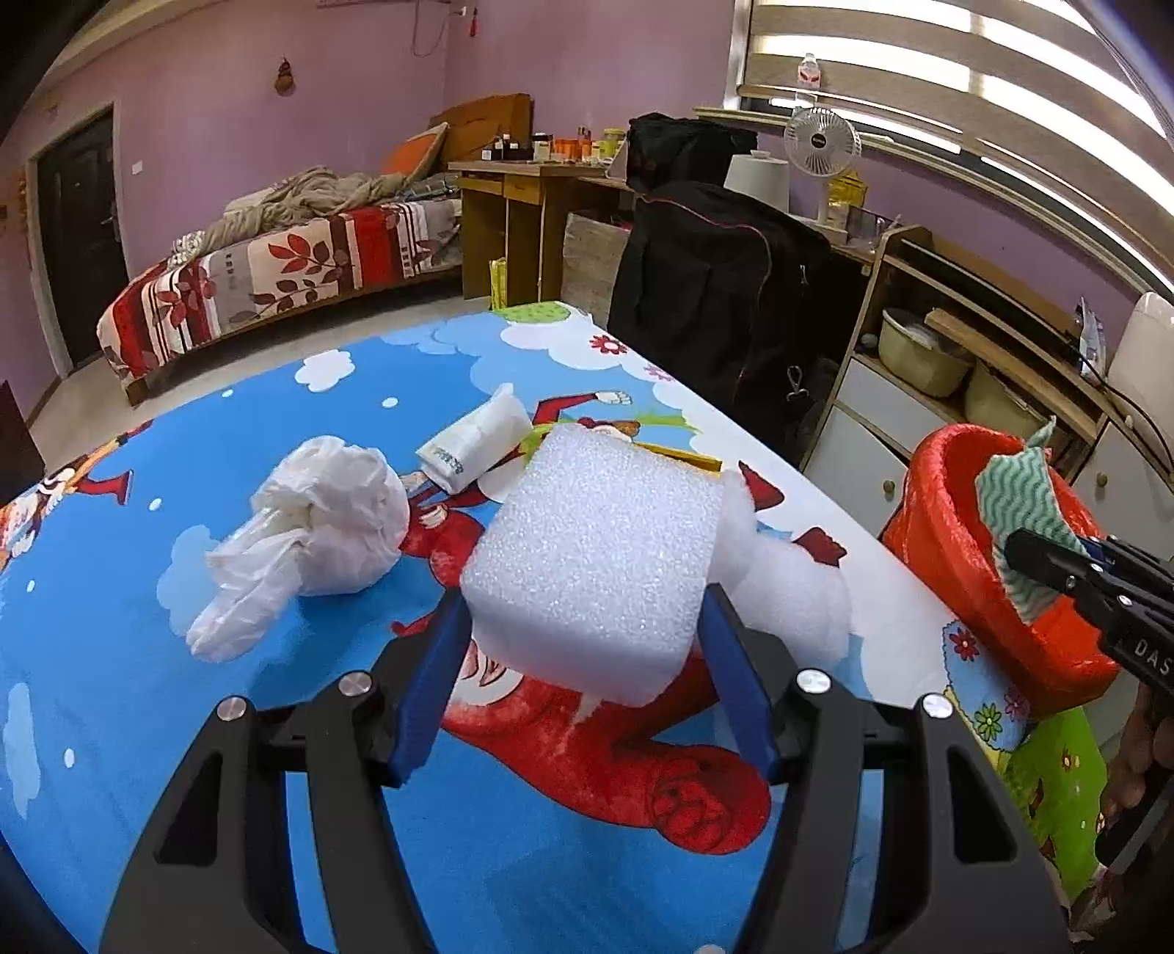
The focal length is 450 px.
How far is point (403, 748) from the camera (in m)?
0.065
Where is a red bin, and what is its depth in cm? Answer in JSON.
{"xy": [939, 538], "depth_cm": 21.9}
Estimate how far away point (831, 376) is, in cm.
79.5
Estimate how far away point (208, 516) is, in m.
0.219
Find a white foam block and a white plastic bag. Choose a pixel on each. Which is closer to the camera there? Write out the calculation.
White foam block: pixel (585, 577), depth: about 11.1 cm
White plastic bag: pixel (328, 525), depth: about 16.9 cm
Compare the depths: 11.1 < 16.9
Answer: white foam block
